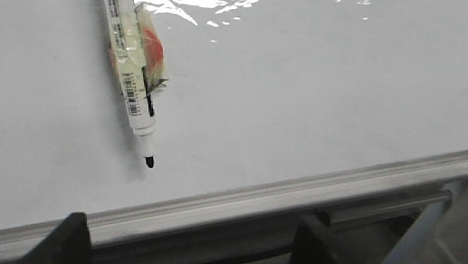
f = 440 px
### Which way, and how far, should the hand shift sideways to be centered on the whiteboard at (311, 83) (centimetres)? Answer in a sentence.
The left/right gap between the gripper fingers and the whiteboard at (311, 83) measures 7.8 centimetres right.

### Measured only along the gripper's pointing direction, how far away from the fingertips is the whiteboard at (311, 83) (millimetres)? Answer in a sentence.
Measured along the approach axis, the fingertips are short of the whiteboard at (311, 83) by 176 millimetres.

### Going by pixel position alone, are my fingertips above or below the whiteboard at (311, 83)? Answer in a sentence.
In the image, the fingertips are below the whiteboard at (311, 83).

